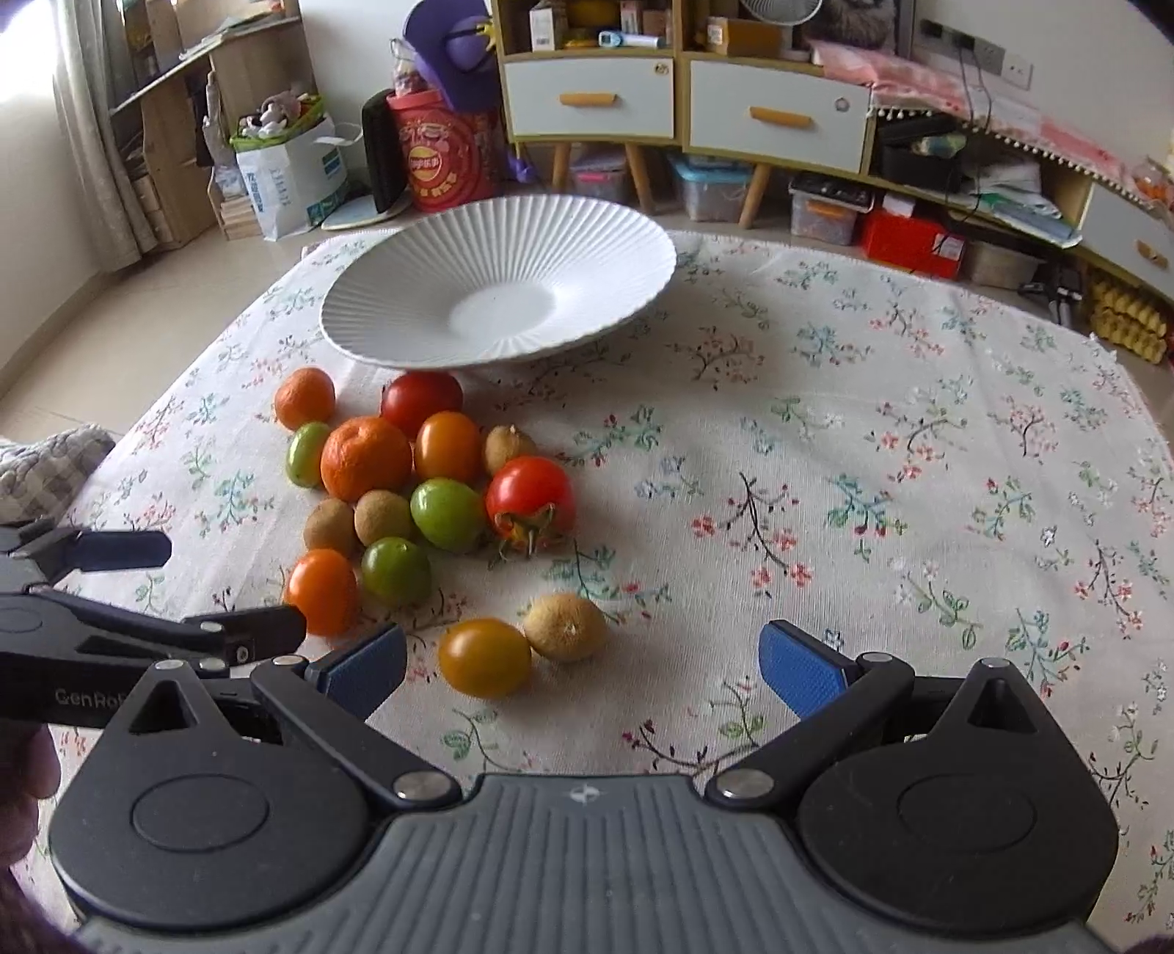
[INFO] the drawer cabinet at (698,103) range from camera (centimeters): 84
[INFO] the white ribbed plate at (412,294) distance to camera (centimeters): 31
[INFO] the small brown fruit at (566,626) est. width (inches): 1
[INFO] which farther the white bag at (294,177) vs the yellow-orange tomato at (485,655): white bag
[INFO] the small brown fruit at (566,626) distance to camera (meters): 0.17
